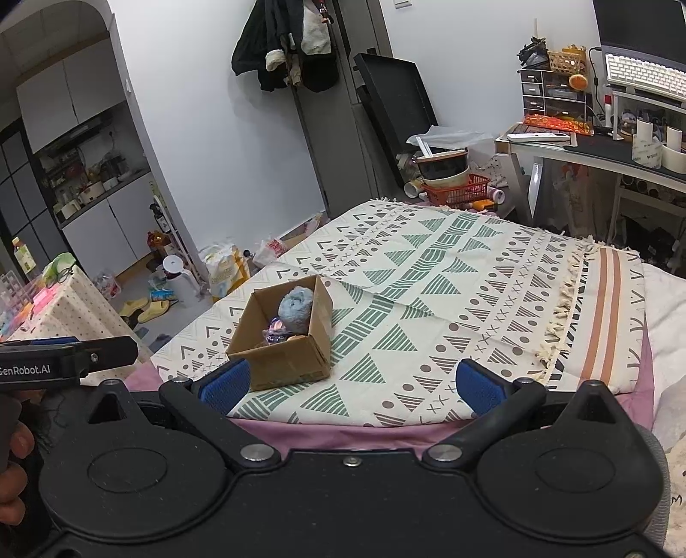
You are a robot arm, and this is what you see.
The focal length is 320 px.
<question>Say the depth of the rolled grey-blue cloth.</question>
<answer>0.571 metres</answer>
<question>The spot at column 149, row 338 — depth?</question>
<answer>1.552 metres</answer>
